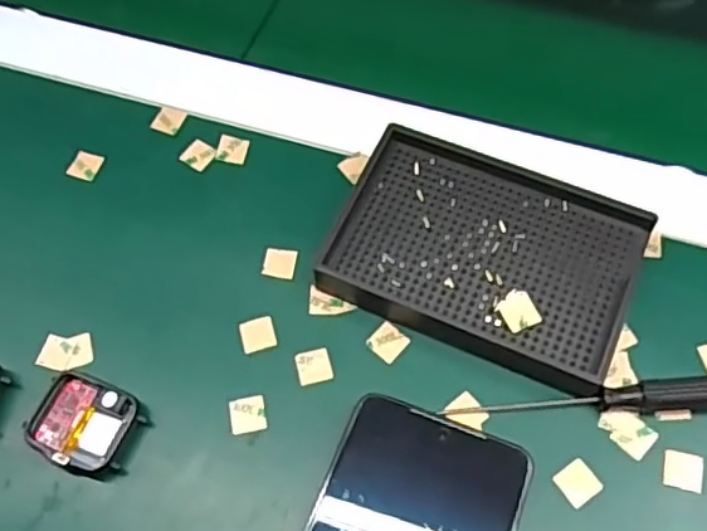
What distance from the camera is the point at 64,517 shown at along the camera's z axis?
1.044 feet

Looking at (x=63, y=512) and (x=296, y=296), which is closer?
(x=63, y=512)

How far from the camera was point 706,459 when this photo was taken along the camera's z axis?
0.315 m

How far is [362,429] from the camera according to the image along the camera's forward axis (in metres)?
0.313

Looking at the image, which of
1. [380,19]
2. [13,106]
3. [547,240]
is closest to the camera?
[547,240]

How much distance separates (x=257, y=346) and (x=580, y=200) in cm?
17.0

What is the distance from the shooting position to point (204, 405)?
0.336 metres

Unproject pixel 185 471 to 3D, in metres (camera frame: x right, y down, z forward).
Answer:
(-0.073, 0.090, 0.325)

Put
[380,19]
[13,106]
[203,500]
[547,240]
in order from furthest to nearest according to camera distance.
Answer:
[380,19]
[13,106]
[547,240]
[203,500]

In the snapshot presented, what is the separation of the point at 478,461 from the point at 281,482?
0.085 m

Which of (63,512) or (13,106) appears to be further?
(13,106)

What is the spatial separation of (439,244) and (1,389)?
0.212m

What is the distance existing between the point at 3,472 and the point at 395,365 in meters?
0.179

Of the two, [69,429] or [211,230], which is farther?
[211,230]

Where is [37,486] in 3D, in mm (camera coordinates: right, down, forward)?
(-138, 96, 323)

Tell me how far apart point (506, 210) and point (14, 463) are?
0.253 meters

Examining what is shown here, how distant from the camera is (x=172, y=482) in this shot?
32.3 centimetres

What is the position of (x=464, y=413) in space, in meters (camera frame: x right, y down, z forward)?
(0.049, 0.065, 0.328)

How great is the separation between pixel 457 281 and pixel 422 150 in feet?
0.246

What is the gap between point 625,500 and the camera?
0.310m

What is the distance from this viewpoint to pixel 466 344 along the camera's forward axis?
345mm

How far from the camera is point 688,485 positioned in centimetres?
31.2

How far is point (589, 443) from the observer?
1.054 ft
